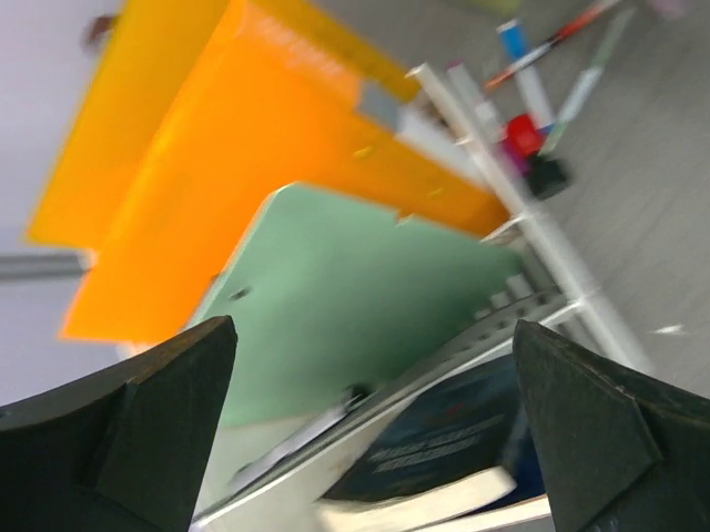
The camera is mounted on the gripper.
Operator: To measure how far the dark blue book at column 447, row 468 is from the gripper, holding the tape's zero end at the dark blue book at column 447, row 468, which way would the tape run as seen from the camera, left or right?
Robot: left
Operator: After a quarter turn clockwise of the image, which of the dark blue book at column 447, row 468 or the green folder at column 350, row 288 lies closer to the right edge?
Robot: the green folder
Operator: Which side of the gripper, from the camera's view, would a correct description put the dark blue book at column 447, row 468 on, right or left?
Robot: right
